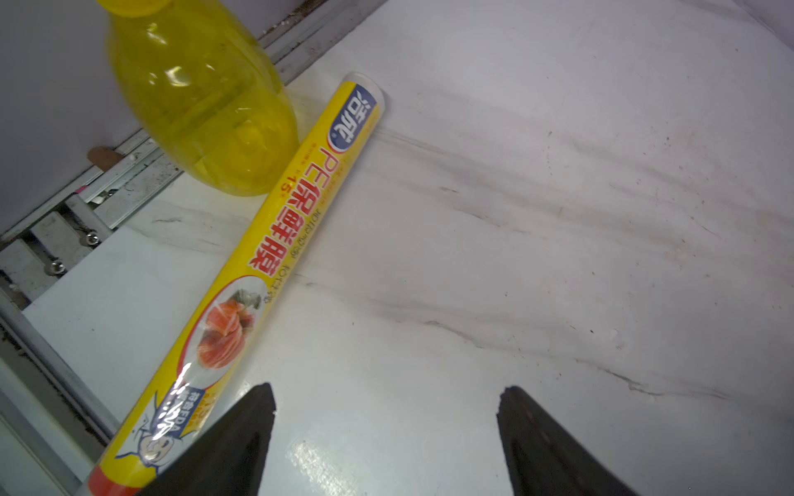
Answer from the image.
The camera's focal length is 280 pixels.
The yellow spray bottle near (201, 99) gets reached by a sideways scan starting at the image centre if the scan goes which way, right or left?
Left.
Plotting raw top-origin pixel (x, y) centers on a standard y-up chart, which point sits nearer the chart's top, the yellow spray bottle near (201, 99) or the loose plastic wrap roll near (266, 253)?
The loose plastic wrap roll.
